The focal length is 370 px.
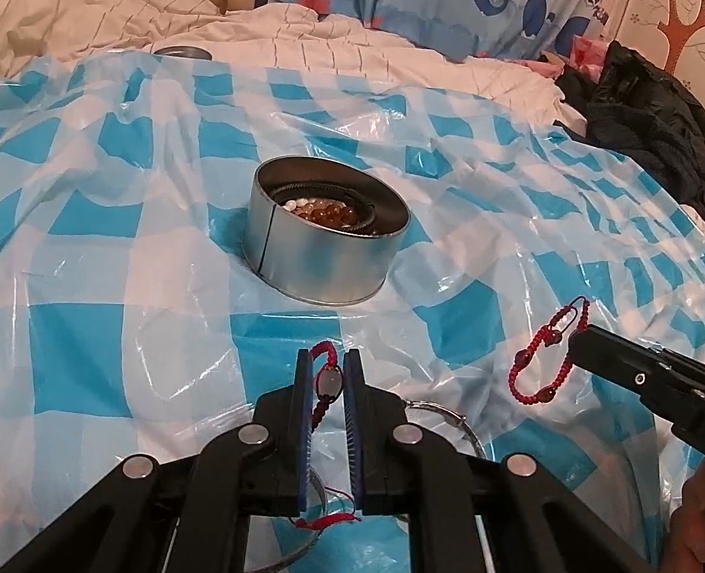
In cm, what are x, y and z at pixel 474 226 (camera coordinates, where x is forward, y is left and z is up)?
(28.6, -9.8, 4.7)

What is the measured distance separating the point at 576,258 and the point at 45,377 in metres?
0.380

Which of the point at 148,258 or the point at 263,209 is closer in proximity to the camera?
the point at 148,258

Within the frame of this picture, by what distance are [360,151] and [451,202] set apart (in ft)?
0.372

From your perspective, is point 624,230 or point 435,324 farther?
point 624,230

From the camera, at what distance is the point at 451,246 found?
0.282 metres

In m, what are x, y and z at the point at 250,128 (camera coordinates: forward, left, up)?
(0.325, 0.096, 0.150)

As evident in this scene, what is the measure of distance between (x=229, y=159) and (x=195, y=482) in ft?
0.883

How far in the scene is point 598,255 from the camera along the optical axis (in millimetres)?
299

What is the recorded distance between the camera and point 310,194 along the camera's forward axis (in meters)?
0.257

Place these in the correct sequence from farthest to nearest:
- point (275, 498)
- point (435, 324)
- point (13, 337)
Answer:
point (435, 324)
point (13, 337)
point (275, 498)

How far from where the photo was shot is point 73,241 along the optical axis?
0.535 feet

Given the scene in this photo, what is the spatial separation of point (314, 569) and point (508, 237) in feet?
0.824

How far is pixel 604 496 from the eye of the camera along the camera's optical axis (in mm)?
147

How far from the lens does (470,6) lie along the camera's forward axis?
0.774 meters

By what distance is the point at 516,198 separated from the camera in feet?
1.086

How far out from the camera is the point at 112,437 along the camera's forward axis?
0.131m
